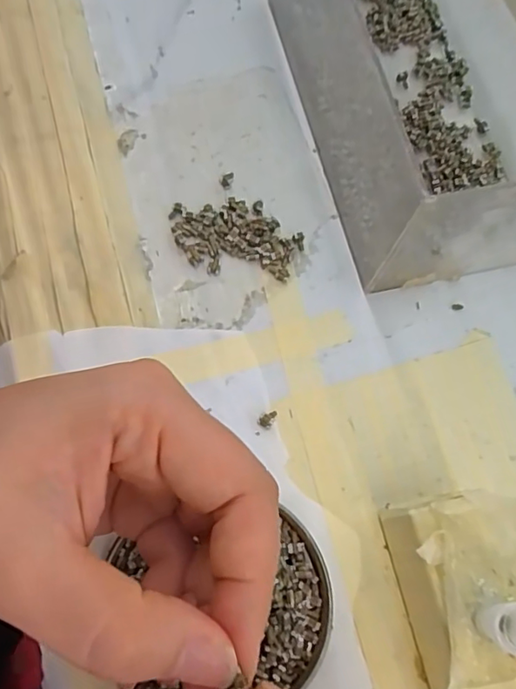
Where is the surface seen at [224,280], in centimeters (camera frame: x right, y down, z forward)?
(-1.5, -2.7, 24.4)

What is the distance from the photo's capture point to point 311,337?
0.239 meters

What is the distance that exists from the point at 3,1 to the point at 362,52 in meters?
0.177

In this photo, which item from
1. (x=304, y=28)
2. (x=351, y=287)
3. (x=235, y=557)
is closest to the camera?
(x=235, y=557)

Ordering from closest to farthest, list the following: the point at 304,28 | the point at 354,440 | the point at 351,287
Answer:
the point at 354,440
the point at 351,287
the point at 304,28

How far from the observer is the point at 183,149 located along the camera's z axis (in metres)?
0.265

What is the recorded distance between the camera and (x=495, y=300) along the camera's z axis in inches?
9.95

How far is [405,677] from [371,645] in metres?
0.016

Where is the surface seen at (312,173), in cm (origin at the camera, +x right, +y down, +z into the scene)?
(2.5, -7.8, 26.9)

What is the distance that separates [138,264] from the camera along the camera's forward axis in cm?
24.2

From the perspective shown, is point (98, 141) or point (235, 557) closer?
point (235, 557)

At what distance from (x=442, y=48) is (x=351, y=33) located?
47mm

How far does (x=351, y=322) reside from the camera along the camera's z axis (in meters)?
0.243

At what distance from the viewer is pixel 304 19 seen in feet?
0.916

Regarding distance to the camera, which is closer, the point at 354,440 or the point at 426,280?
the point at 354,440

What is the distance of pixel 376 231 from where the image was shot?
0.246 m

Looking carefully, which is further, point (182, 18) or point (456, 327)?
point (182, 18)

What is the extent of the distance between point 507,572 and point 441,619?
0.086 feet

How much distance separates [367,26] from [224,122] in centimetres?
9.4

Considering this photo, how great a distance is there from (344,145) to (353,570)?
18.0 centimetres

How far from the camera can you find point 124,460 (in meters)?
0.137

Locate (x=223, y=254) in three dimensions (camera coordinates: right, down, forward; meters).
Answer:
(-0.016, -0.038, 0.247)

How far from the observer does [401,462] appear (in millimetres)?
223
